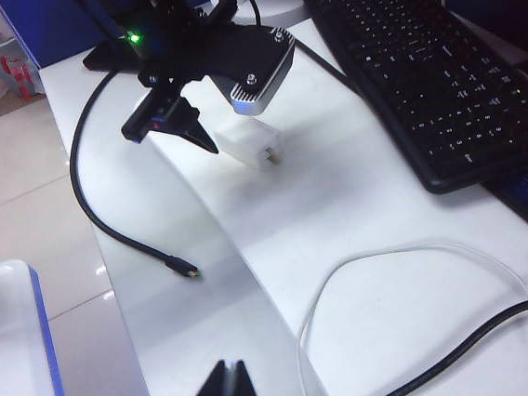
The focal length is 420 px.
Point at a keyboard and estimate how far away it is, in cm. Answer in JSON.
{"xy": [431, 73], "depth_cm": 48.2}
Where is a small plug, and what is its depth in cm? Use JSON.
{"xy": [183, 267], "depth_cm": 46.1}
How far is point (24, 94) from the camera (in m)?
2.127
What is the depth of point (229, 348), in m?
0.409
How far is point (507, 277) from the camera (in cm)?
36.2
